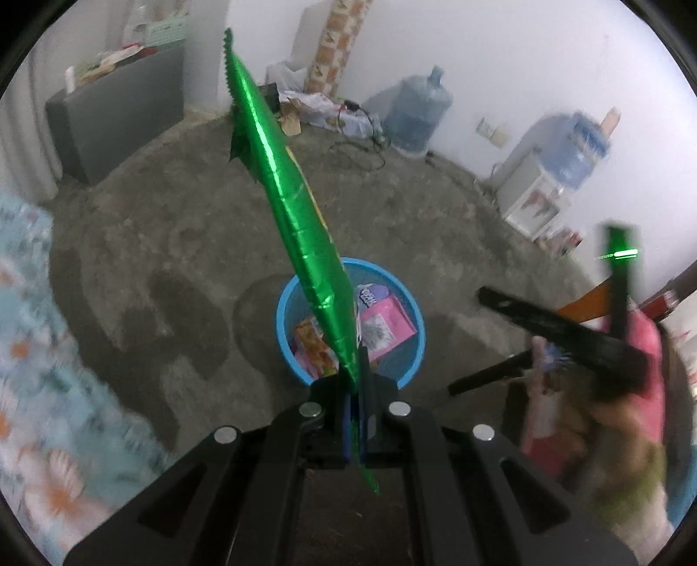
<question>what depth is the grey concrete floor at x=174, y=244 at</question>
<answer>62.4 centimetres</answer>
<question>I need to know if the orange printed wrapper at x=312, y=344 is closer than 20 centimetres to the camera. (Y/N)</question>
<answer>N</answer>
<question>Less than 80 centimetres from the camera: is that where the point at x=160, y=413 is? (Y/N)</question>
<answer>Y</answer>
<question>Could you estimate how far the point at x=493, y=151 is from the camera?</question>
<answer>114.3 centimetres</answer>
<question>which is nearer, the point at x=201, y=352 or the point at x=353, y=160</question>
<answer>The point at x=201, y=352</answer>
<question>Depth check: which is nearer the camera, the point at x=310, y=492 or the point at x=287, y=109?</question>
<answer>The point at x=310, y=492</answer>
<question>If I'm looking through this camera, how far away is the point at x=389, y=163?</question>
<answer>108.9 centimetres</answer>
